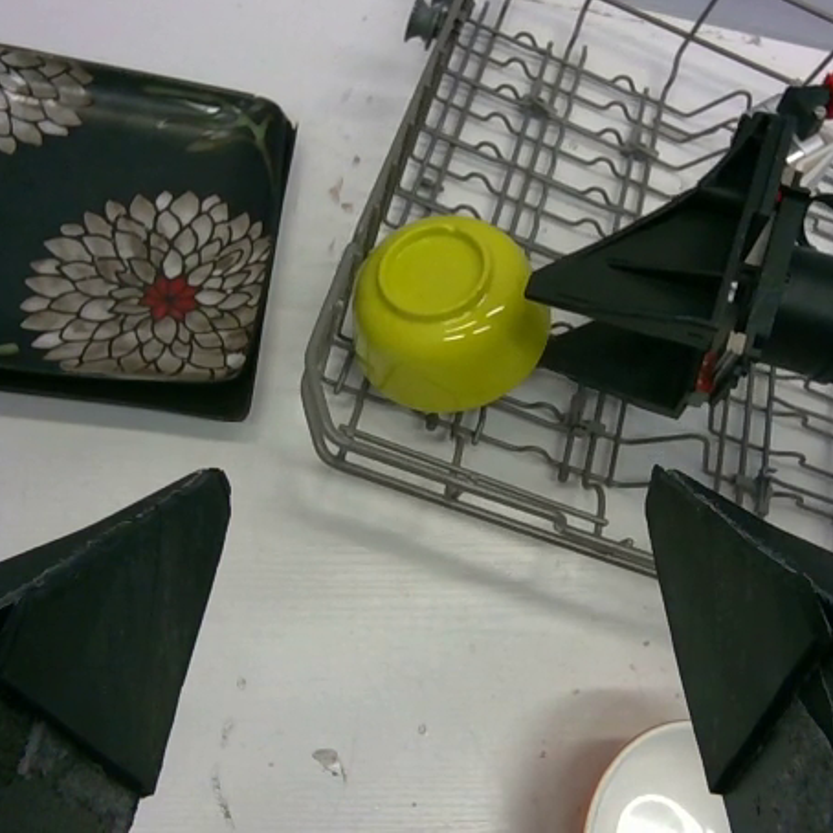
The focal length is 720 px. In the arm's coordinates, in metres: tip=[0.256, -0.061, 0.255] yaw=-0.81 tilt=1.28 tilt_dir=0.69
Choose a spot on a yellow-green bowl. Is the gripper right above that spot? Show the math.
Yellow-green bowl: pixel (448, 329)
Spot straight below the gripper: (334, 640)
Gap right in the image ≈ 0.037 m
Gap up in the image ≈ 0.136 m
Image right, in the arm's axes = (cos(yaw), sin(yaw)) = (cos(-0.81), sin(-0.81)) = (0.689, -0.724)
Image up, in the arm's axes = (-sin(yaw), cos(yaw)) = (0.724, 0.689)
Move = gap right * image right + gap up * image up = 0.037 * (0.689, -0.724) + 0.136 * (0.724, 0.689) = (0.124, 0.067) m
New position = tip + move = (0.256, -0.061) + (0.124, 0.067) = (0.380, 0.006) m
Distance to move = sqrt(0.124^2 + 0.067^2) = 0.141 m
Lined up (within 0.02 m)? 0.141 >= 0.02, so no
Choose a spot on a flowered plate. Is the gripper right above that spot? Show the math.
Flowered plate: pixel (77, 213)
Spot straight below the gripper: (334, 640)
Gap right in the image ≈ -0.161 m
Gap up in the image ≈ 0.218 m
Image right, in the arm's axes = (cos(yaw), sin(yaw)) = (cos(-0.81), sin(-0.81)) = (0.689, -0.724)
Image up, in the arm's axes = (-sin(yaw), cos(yaw)) = (0.724, 0.689)
Move = gap right * image right + gap up * image up = -0.161 * (0.689, -0.724) + 0.218 * (0.724, 0.689) = (0.047, 0.267) m
New position = tip + move = (0.256, -0.061) + (0.047, 0.267) = (0.303, 0.206) m
Distance to move = sqrt(0.047^2 + 0.267^2) = 0.271 m
Lined up (within 0.02 m)? 0.271 >= 0.02, so no
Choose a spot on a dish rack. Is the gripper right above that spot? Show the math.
Dish rack: pixel (545, 144)
Spot straight below the gripper: (334, 640)
Gap right in the image ≈ 0.121 m
Gap up in the image ≈ 0.340 m
Image right, in the arm's axes = (cos(yaw), sin(yaw)) = (cos(-0.81), sin(-0.81)) = (0.689, -0.724)
Image up, in the arm's axes = (-sin(yaw), cos(yaw)) = (0.724, 0.689)
Move = gap right * image right + gap up * image up = 0.121 * (0.689, -0.724) + 0.340 * (0.724, 0.689) = (0.330, 0.147) m
New position = tip + move = (0.256, -0.061) + (0.330, 0.147) = (0.586, 0.086) m
Distance to move = sqrt(0.330^2 + 0.147^2) = 0.361 m
Lined up (within 0.02 m)? 0.361 >= 0.02, so no
